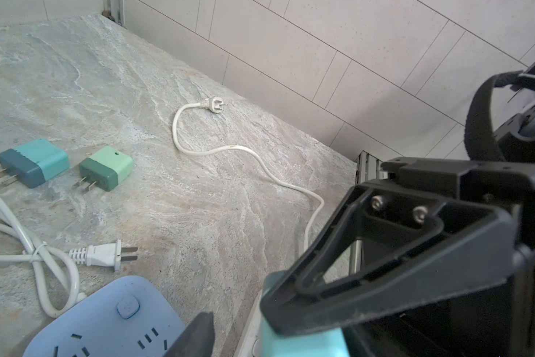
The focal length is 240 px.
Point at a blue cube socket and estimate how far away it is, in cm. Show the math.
Position in the image: (36, 161)
Edges: (26, 143), (43, 182)
Size in the image = sqrt((43 - 26)^2 + (182 - 143)^2) = 43 px
Real size: about 4.8 cm
Depth = focal length * real size / size in the image = 240 * 4.8 / 43 = 26.8 cm
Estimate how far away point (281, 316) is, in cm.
7.6
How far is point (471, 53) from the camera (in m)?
0.481
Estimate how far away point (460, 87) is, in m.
0.516
